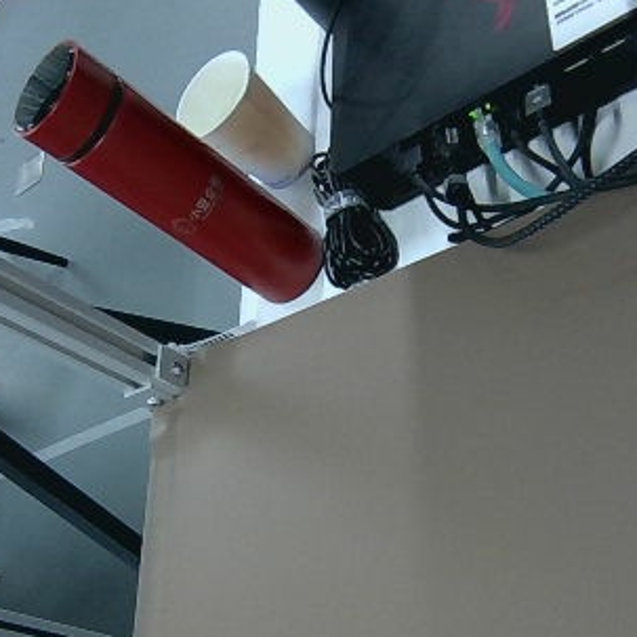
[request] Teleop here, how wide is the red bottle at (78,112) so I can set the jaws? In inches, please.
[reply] about 2.4 in
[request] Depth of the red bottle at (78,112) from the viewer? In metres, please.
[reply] about 0.579 m
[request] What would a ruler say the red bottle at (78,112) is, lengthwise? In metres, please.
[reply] about 0.227 m
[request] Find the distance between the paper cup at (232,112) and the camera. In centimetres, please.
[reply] about 69.3 cm
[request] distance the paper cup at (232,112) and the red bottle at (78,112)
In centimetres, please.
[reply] about 14.4 cm
